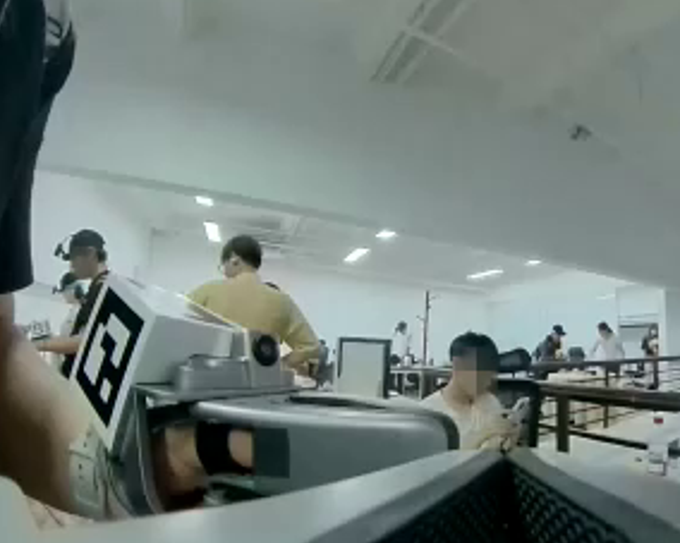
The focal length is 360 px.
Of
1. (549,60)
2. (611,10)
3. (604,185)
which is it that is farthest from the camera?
(604,185)

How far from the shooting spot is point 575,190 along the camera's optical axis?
11.137 ft

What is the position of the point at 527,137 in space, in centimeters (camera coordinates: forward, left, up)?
(325.2, -183.6, 144.8)

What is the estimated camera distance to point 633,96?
94.89 inches

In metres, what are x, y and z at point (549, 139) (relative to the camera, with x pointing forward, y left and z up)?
(3.294, -2.138, 1.490)

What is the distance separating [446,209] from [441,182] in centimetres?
24.6

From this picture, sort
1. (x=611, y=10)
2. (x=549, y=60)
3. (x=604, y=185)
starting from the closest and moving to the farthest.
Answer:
(x=611, y=10)
(x=549, y=60)
(x=604, y=185)

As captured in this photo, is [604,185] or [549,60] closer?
[549,60]

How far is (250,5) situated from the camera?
2.66 meters

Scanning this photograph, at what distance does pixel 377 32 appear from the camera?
2481 millimetres

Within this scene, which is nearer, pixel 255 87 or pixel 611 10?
pixel 611 10

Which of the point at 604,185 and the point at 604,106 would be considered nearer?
the point at 604,106

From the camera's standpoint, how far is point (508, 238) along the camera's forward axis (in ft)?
10.83

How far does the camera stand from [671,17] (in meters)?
1.48

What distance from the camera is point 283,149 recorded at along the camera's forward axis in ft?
9.74

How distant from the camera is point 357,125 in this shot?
3038 mm

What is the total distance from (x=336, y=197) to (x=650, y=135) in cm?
341.9

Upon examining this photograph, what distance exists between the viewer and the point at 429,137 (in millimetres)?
3121

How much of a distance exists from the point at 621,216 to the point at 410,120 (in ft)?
9.82

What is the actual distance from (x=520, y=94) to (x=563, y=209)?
139.4cm

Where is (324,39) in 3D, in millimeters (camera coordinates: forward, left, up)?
(2869, 263, 1895)

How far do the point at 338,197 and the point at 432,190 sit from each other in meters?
0.83

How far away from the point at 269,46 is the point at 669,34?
3.30 meters
